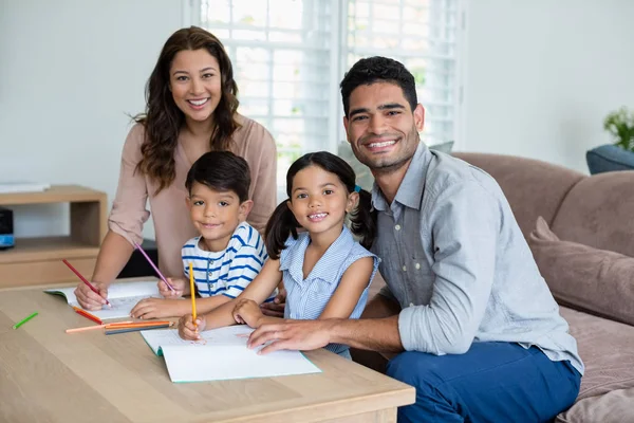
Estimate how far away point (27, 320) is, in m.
1.736
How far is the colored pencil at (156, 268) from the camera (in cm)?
200.4
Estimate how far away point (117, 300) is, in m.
2.018
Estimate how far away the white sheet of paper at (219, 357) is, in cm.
144.3
